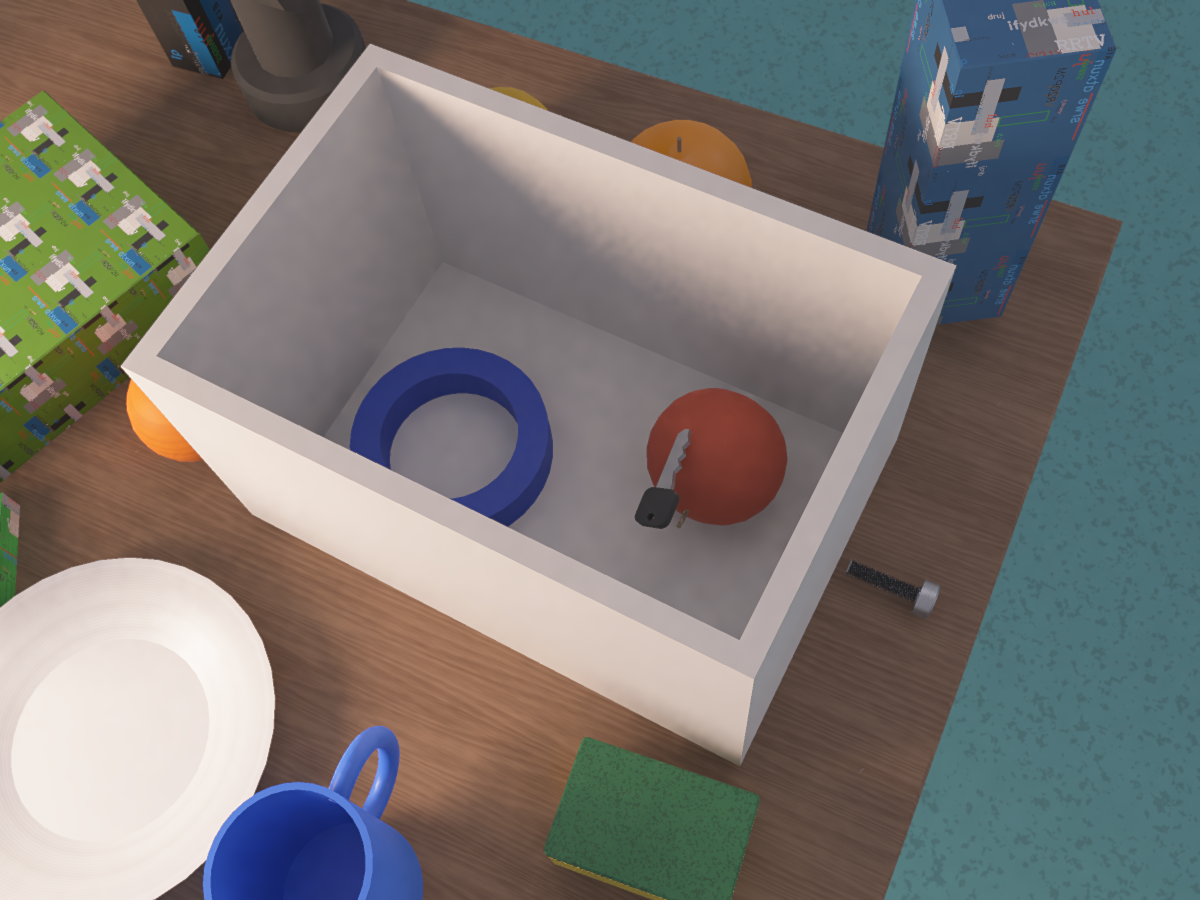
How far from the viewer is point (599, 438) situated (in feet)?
2.216

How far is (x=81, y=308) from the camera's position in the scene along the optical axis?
0.668 meters

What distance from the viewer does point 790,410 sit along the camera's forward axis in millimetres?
674

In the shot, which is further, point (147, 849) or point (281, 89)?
point (281, 89)

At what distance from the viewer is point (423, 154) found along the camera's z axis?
63.3 cm

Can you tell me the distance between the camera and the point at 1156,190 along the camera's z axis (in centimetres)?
179.7

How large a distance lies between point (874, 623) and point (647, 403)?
174 mm

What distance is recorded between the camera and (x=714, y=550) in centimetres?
64.2

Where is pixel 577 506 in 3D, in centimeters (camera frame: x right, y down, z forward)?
(-1.2, 3.1, 65.9)

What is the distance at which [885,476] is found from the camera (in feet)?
2.153

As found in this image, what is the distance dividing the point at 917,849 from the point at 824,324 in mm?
1038

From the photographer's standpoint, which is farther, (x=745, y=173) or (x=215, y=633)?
(x=745, y=173)

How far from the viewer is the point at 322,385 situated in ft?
2.177

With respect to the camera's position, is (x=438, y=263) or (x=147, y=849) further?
(x=438, y=263)

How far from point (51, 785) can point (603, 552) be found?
1.002 ft

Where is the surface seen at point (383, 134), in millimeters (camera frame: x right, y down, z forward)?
(-110, -160, 614)

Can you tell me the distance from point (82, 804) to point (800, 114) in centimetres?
158.8

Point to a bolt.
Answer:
(912, 593)
